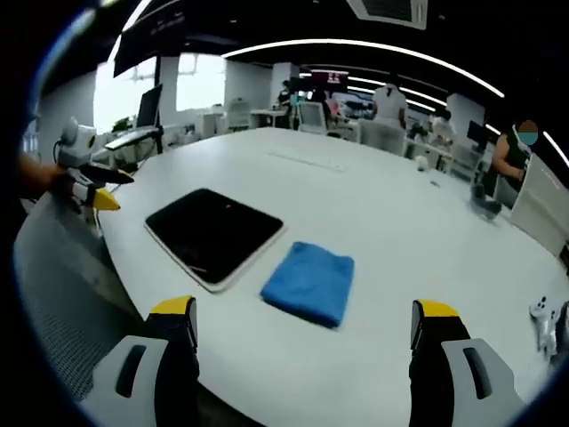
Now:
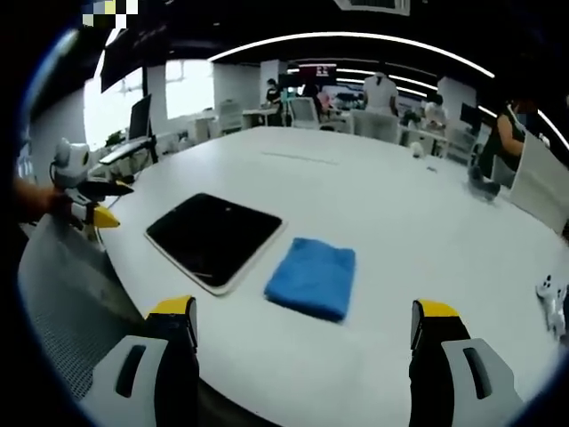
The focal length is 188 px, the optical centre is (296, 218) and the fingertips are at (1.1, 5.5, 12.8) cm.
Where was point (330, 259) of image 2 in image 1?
[329, 265]
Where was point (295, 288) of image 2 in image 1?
[292, 292]
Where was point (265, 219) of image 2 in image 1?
[266, 219]
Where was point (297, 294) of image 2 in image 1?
[294, 298]
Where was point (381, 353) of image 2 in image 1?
[375, 360]
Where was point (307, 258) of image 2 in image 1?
[306, 262]
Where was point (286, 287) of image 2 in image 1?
[284, 290]
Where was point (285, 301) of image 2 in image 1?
[282, 303]
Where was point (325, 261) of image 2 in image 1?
[324, 266]
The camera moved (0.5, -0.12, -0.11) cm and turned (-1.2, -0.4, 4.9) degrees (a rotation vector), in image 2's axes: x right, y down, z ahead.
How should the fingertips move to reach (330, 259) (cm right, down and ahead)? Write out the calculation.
In image 1: (329, 265)
Lens distortion: small
Corrected for the turn = (329, 265) rotated by (1.2, 0.4, -4.9) degrees = (334, 258)
Parallax in x = 334 - 330 = 4 px, too small to triangulate
Depth by eye ≈ 22.5 cm
Right of the camera ≈ 4.2 cm
Down from the camera ≈ 5.1 cm
From the fingertips = (right, down, depth) - fingertips = (4.2, 5.1, 22.5) - (1.1, 5.5, 12.8) = (3.1, -0.4, 9.7) cm
Between the fingers? no
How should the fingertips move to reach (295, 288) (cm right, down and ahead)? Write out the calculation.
In image 1: (292, 292)
Lens distortion: small
Corrected for the turn = (292, 292) rotated by (1.2, 0.4, -4.9) degrees = (299, 288)
Parallax in x = 299 - 295 = 4 px, too small to triangulate
Depth by eye ≈ 18.9 cm
Right of the camera ≈ -0.1 cm
Down from the camera ≈ 7.4 cm
From the fingertips = (right, down, depth) - fingertips = (-0.1, 7.4, 18.9) - (1.1, 5.5, 12.8) = (-1.2, 1.9, 6.1) cm
Between the fingers? no
